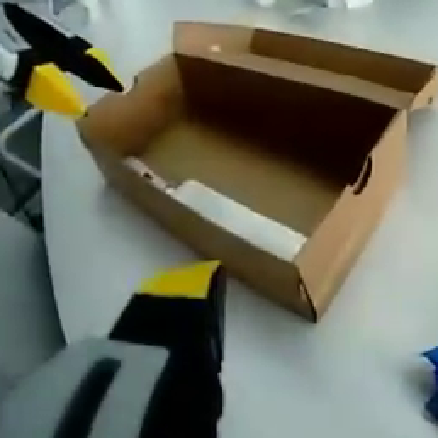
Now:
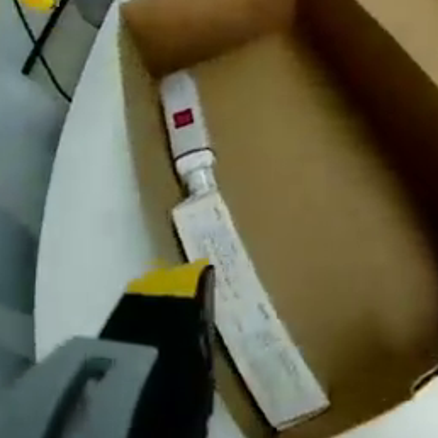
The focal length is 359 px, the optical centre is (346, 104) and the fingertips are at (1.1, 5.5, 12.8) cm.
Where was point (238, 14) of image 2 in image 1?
[153, 107]
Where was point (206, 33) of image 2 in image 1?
[138, 124]
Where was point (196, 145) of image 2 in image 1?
[166, 185]
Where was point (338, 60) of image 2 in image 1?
[229, 113]
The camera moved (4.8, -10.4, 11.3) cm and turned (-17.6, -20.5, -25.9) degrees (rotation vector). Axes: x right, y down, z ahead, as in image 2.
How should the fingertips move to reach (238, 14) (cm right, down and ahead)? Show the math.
Match in image 1: (153, 107)
Lens distortion: too large to triangulate
Depth by eye ≈ 28.6 cm
Right of the camera ≈ -9.1 cm
Down from the camera ≈ -7.6 cm
Offset = (right, down, depth) − fingertips = (-9.1, -7.6, 28.6) − (1.1, 5.5, 12.8) = (-10.2, -13.1, 15.8) cm
Between the fingers? no
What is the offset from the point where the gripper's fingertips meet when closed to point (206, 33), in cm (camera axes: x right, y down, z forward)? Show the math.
Match in image 1: (138, 124)
Lens distortion: too large to triangulate
Depth by eye ≈ 28.1 cm
Right of the camera ≈ -11.8 cm
Down from the camera ≈ -6.0 cm
Offset = (right, down, depth) − fingertips = (-11.8, -6.0, 28.1) − (1.1, 5.5, 12.8) = (-12.9, -11.5, 15.3) cm
Between the fingers? no
